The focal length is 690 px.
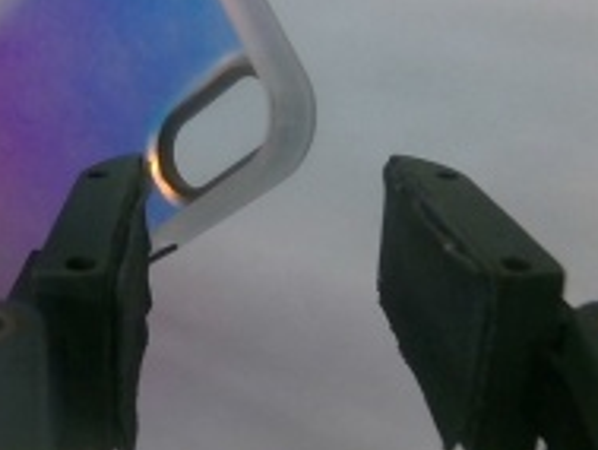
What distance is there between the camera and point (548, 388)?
7.7 centimetres

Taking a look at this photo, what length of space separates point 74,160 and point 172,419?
3.83 inches

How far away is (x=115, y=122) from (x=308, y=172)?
108mm

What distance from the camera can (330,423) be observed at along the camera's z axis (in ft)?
0.63

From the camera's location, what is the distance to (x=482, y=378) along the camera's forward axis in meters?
0.08

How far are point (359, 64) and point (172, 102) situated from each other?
13.5 cm

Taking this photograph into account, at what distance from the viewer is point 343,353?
199 mm

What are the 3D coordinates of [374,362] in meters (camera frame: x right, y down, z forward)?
(0.020, 0.037, 0.196)

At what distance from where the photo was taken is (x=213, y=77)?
0.11m

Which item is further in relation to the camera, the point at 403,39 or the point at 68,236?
the point at 403,39

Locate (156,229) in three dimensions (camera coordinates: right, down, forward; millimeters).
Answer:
(-26, 1, 123)

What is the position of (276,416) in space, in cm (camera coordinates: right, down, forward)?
(-0.7, 5.2, 19.5)

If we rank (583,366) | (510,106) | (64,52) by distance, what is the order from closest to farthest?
(583,366)
(64,52)
(510,106)

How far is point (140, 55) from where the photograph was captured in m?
0.12

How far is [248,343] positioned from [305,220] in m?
0.04

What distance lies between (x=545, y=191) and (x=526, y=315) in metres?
0.14

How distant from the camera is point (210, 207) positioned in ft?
0.38

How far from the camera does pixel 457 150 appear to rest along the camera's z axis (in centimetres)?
21.9

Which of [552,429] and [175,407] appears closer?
[552,429]

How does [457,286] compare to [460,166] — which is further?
[460,166]

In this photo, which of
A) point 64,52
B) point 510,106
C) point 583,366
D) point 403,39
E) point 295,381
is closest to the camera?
point 583,366

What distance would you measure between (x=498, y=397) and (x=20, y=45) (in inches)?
4.39

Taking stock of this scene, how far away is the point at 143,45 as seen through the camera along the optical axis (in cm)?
11.7
